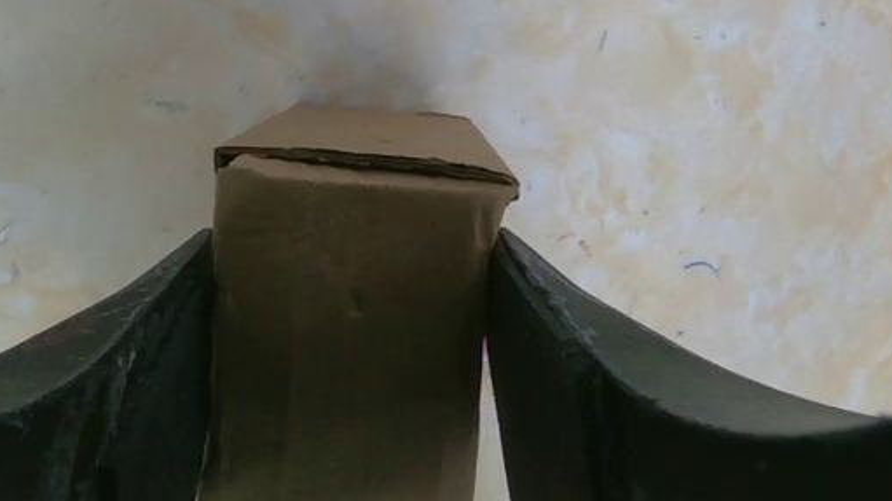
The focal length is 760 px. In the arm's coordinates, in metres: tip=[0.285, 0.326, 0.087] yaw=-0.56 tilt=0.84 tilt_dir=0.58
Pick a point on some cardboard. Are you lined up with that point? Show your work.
Cardboard: pixel (363, 194)
Going straight down, the gripper lands at: (352, 246)
Gap right in the image ≈ -0.008 m
Gap up in the image ≈ 0.015 m
Image right, in the arm's axes = (cos(yaw), sin(yaw)) = (cos(-0.56), sin(-0.56)) = (0.847, -0.531)
Image up, in the arm's axes = (-sin(yaw), cos(yaw)) = (0.531, 0.847)
Move = gap right × image right + gap up × image up = -0.008 × (0.847, -0.531) + 0.015 × (0.531, 0.847) = (0.001, 0.017) m
Target = tip + move = (0.285, 0.326) + (0.001, 0.017) = (0.286, 0.343) m
Distance to move = √(0.001² + 0.017²) = 0.017 m
Lined up (within 0.02 m)? 0.017 < 0.02, so yes
